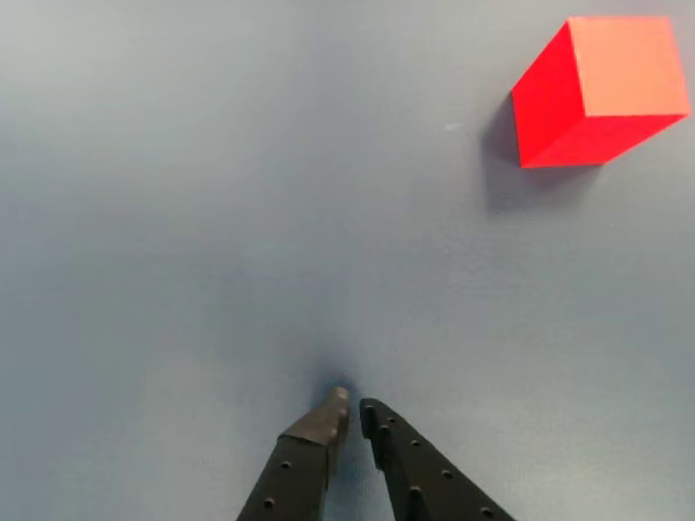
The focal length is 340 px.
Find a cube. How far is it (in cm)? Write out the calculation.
Position in the image: (605, 86)
Opposite edges: (590, 18), (608, 159)
Span in pixels = √((608 − 590)² + (159 − 18)²) = 142 px
Actual span ≈ 4.4 cm
Depth = focal length × actual span / span in pixels = 340 × 4.4 / 142 = 10.5 cm
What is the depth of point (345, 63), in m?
0.132
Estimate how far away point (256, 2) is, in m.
0.137
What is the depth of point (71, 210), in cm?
13.3
